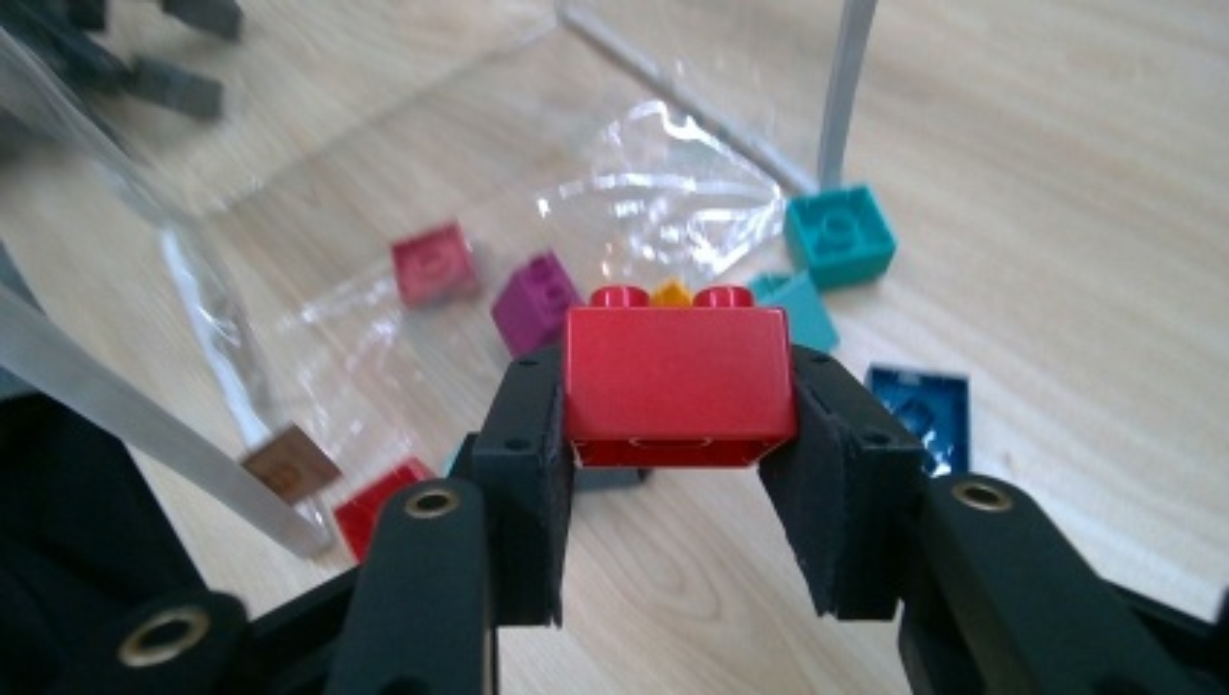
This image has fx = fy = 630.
(1) Because of the turquoise brick at (839,233), which side of the frame is the risky lane, left or right?
Solution: Right
(2) Is the claim 'the red cube at (676,369) is nearer the camera than the purple brick at (540,293)' true?
Solution: Yes
(3) An arrow in the image starts at the purple brick at (540,293) and ends at the turquoise brick at (839,233). Ignoring vertical movement, which way does it point, right or left?
Solution: Right
(4) In a depth map where nearer surfaces are rendered brighter, which of the red cube at (676,369) or the turquoise brick at (839,233) would appear darker?
Solution: The turquoise brick
